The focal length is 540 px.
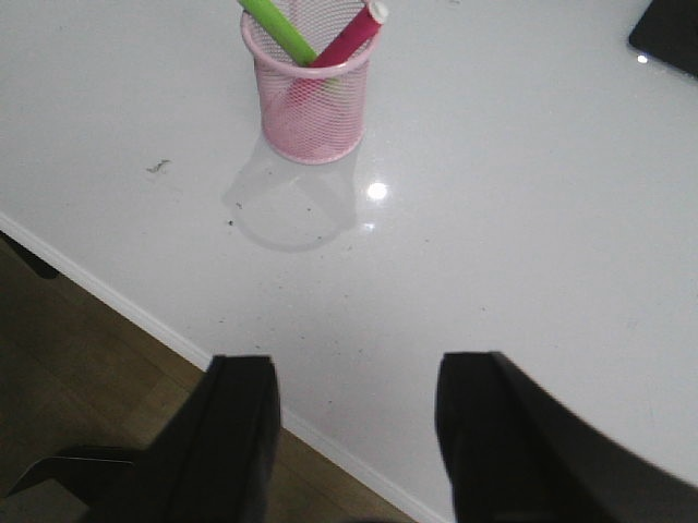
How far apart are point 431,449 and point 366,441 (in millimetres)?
39

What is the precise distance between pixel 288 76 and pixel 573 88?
10.33 inches

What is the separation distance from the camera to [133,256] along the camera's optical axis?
0.372 metres

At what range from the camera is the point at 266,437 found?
9.7cm

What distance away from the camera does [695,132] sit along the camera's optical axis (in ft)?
1.463

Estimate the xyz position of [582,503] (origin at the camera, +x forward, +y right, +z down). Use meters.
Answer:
(0.069, 0.030, 0.032)

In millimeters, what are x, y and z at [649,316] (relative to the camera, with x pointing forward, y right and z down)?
(371, 208, 46)

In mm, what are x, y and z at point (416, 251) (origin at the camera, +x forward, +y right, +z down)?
(385, 51, 2)

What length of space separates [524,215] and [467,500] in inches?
13.34

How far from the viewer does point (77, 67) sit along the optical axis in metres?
0.443

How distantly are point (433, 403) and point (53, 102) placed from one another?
36.6 cm

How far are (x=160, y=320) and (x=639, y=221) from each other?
0.351m

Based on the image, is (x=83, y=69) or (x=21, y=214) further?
(x=83, y=69)

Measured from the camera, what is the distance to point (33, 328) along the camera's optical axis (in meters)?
1.083

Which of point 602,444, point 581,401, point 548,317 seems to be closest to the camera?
point 602,444

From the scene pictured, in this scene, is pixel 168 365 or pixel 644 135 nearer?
pixel 644 135

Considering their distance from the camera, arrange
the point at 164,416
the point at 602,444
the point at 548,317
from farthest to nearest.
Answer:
1. the point at 164,416
2. the point at 548,317
3. the point at 602,444

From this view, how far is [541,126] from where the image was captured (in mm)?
441

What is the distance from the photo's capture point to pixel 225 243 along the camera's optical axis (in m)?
0.380

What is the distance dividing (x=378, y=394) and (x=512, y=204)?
0.580ft

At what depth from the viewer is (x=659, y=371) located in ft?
1.163

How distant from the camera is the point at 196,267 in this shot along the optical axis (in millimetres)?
371

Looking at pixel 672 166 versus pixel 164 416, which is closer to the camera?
pixel 672 166
